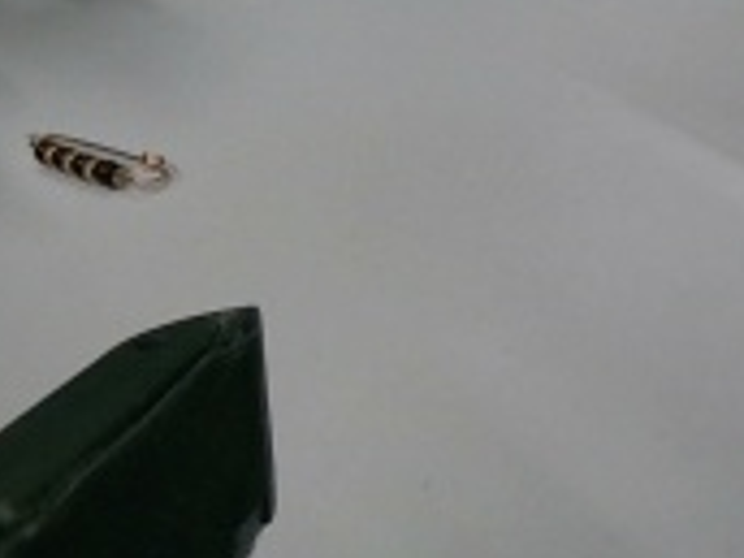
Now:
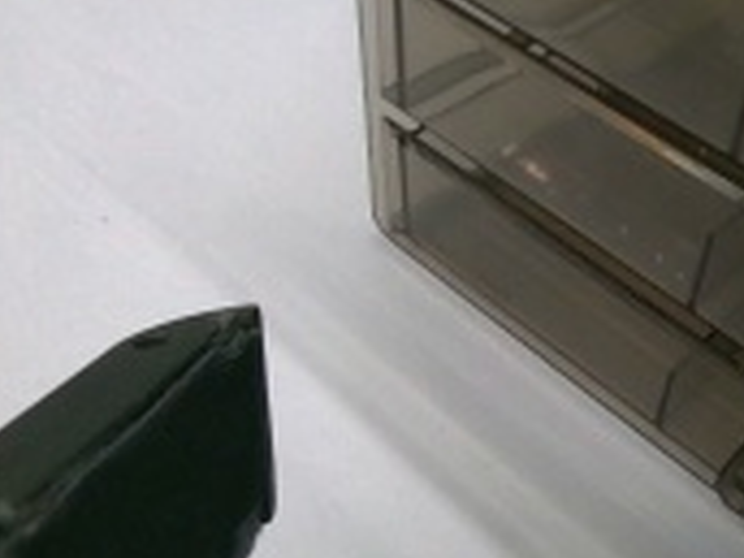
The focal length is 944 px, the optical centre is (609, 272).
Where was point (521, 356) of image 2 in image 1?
out of view
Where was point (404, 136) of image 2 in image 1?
out of view
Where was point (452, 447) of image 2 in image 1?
out of view
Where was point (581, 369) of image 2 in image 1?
out of view
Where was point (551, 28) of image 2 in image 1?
out of view
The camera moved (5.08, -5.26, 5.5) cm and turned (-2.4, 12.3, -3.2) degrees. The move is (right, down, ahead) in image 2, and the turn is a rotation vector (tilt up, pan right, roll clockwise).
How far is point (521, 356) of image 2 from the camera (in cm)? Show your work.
In image 1: out of view, so can't triangulate
Depth by eye ≈ 19.6 cm
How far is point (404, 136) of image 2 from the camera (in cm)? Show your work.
In image 1: out of view, so can't triangulate
Depth by eye ≈ 18.9 cm
